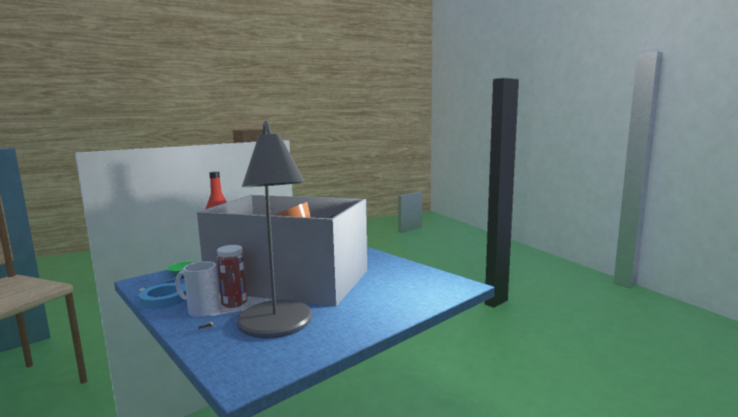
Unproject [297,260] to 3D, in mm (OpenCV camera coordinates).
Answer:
(-177, 128, 1081)

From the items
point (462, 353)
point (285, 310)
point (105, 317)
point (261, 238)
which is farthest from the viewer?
point (462, 353)

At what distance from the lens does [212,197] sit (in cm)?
130.7

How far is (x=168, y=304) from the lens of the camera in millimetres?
1091

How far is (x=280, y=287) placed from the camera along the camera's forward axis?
3.648ft

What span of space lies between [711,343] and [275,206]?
227.9cm

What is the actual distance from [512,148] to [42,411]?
256.2 cm

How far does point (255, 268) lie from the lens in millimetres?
1122

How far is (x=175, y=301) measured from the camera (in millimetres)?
1102

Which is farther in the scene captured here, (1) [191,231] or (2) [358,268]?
(1) [191,231]

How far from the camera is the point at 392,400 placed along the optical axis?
1810 millimetres

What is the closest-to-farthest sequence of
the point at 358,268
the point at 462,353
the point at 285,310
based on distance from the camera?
the point at 285,310, the point at 358,268, the point at 462,353

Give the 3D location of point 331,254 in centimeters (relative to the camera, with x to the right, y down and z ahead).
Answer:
(-9.1, 11.2, 105.1)

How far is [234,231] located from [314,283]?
247mm

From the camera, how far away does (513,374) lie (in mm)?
1967

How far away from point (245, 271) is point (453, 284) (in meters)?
0.557

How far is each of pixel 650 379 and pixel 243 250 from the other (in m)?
1.858

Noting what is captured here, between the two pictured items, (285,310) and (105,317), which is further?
(105,317)

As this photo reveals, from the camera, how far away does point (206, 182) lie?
1659mm

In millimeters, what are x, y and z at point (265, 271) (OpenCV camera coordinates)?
(-263, 161, 1115)

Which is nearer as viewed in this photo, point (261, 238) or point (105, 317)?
point (261, 238)

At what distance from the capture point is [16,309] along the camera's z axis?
66.47 inches

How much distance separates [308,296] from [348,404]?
90.9 centimetres
